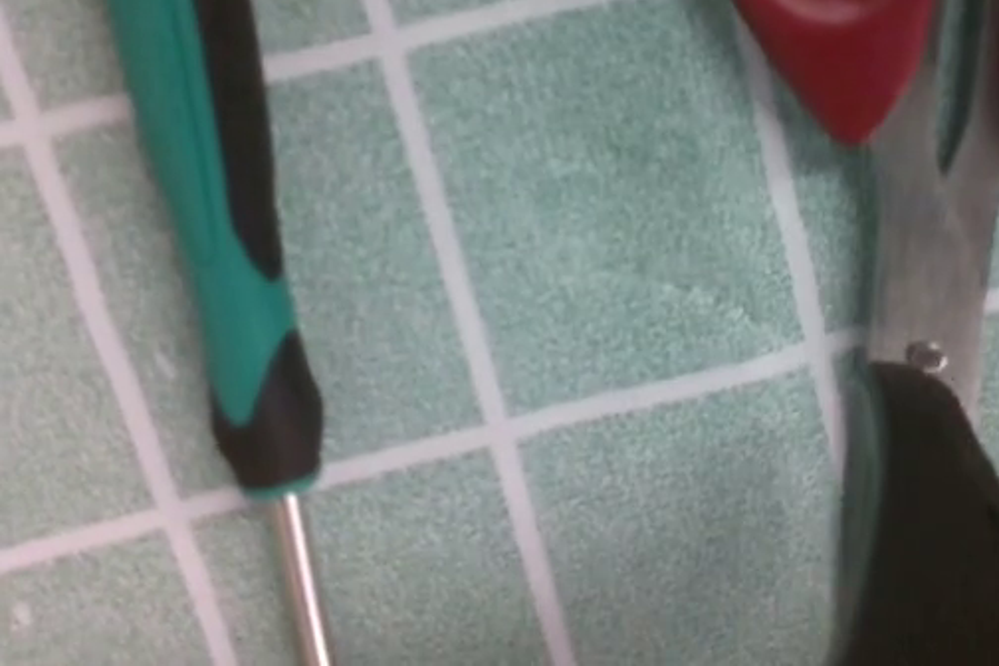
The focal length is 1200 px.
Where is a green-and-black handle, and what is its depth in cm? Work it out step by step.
Position in the image: (199, 113)
Edges: (134, 112), (265, 89)
Apparent size = sqrt((265 - 134)**2 + (112 - 89)**2) = 133 px
Physical size ~ 1.5 cm
Depth = focal length * physical size / apparent size = 1200 * 1.5 / 133 = 13.5 cm
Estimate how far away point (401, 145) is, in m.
0.15
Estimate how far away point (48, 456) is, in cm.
15.9
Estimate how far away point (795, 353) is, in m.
0.16
